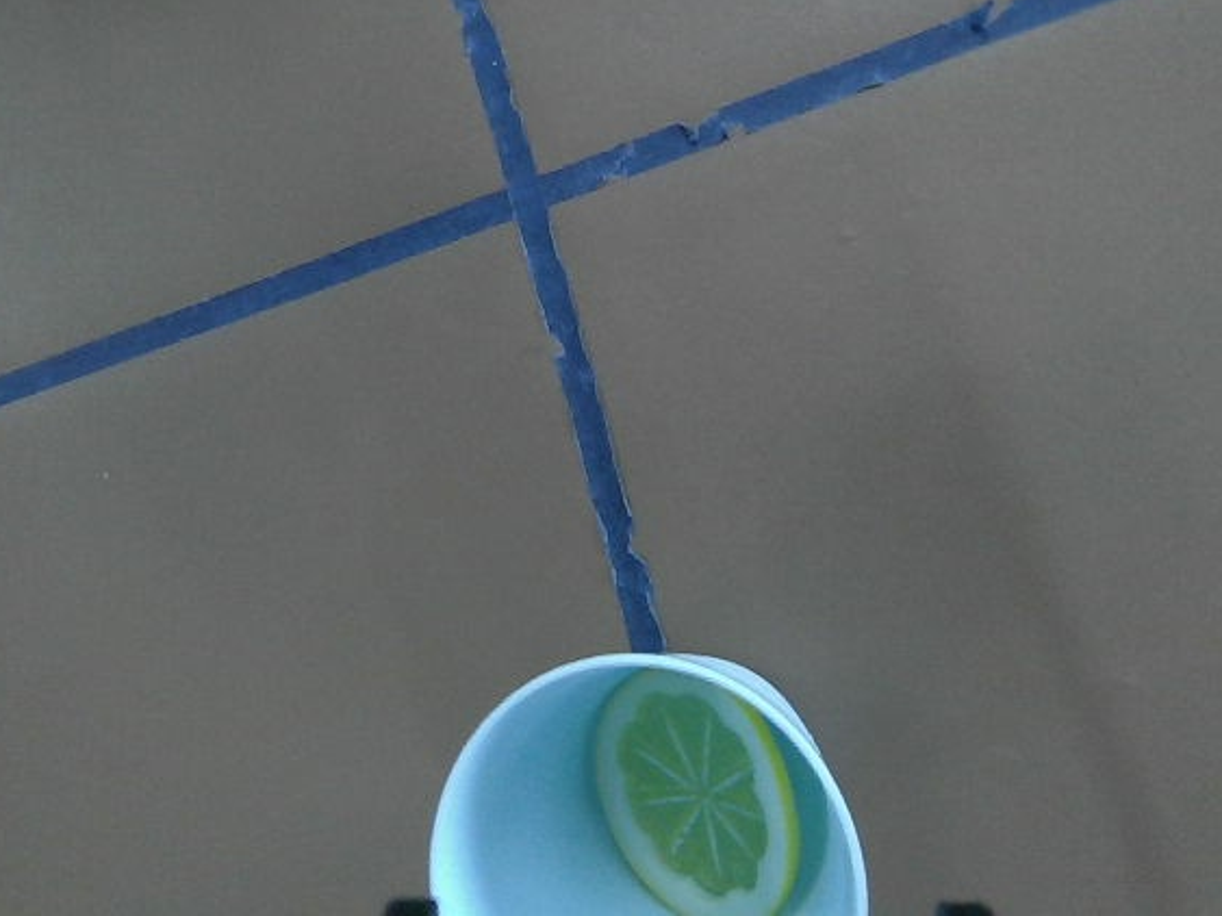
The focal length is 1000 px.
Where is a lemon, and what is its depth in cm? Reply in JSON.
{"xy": [695, 795], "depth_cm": 24.4}
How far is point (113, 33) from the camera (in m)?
0.32
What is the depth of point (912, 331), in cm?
25.4
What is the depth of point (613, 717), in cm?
24.8
